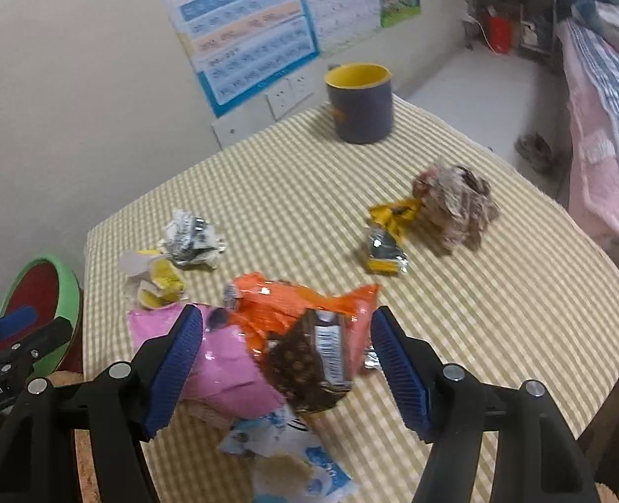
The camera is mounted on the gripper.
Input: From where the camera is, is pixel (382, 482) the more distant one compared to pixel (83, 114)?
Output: no
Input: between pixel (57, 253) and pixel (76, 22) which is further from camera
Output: pixel (57, 253)
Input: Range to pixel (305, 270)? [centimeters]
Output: approx. 28.3 cm
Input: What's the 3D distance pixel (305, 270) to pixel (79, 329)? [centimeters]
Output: approx. 29.8 cm
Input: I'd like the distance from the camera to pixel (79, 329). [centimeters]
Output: approx. 29.8 cm
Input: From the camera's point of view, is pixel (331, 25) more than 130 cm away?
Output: no
